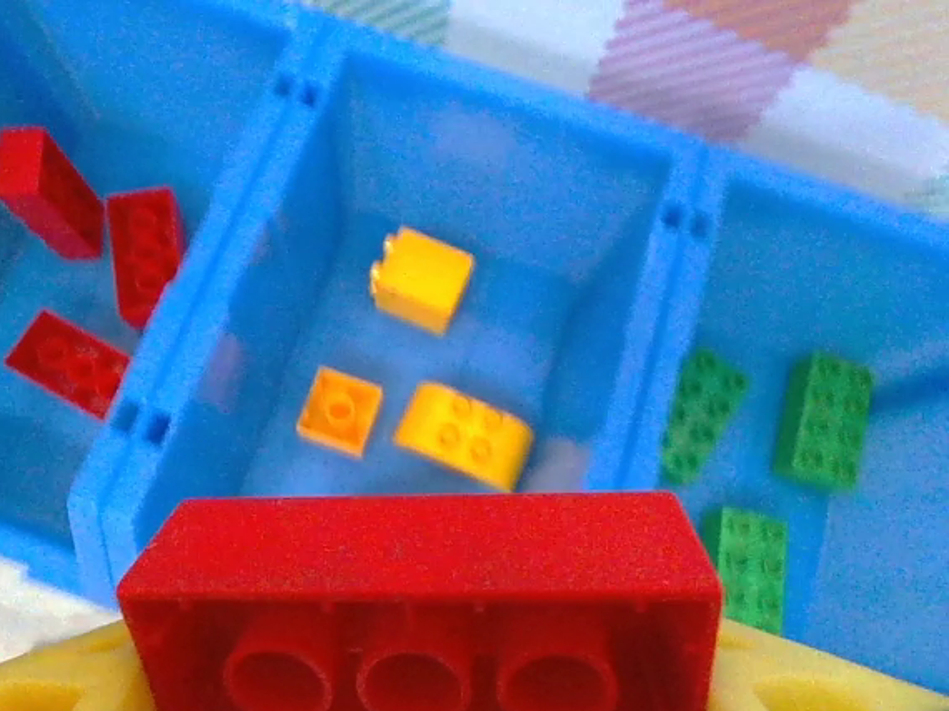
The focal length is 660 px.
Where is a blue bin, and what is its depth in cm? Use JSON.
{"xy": [566, 192], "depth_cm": 28.0}
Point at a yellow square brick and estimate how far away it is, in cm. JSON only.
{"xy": [422, 275], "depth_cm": 31.1}
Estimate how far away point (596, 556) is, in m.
0.069
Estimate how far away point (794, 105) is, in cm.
32.2
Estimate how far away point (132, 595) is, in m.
0.069
